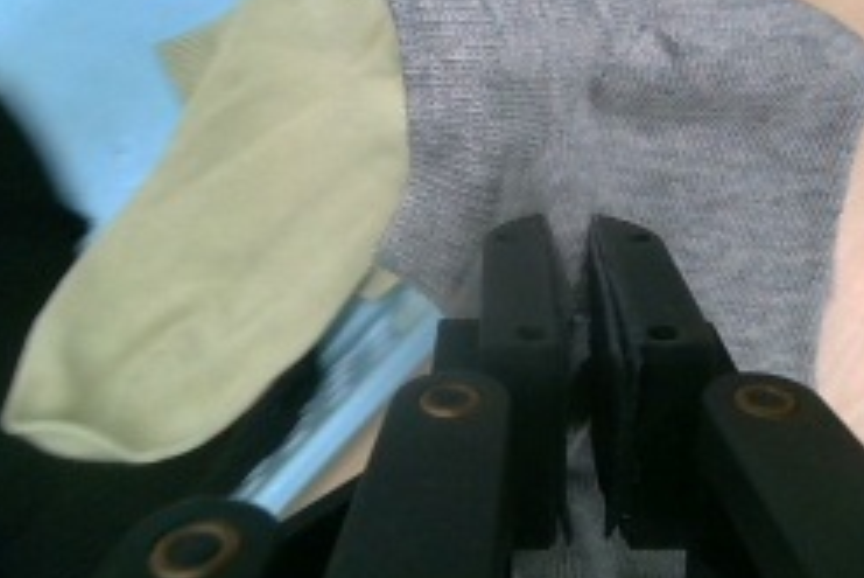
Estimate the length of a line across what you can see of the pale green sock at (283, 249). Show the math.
Actual span ≈ 7.5 cm
Opposite edges: (151, 172), (356, 292)
Apparent span = sqrt((356 - 151)^2 + (292 - 172)^2) = 238 px
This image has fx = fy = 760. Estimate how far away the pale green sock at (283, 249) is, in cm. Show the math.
Depth = focal length * actual span / apparent span = 760 * 7.5 / 238 = 23.9 cm
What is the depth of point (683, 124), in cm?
13.9
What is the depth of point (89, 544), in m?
0.222
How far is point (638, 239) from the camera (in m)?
0.110
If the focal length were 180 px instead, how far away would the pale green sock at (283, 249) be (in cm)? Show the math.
Depth = focal length * actual span / apparent span = 180 * 7.5 / 238 = 5.7 cm
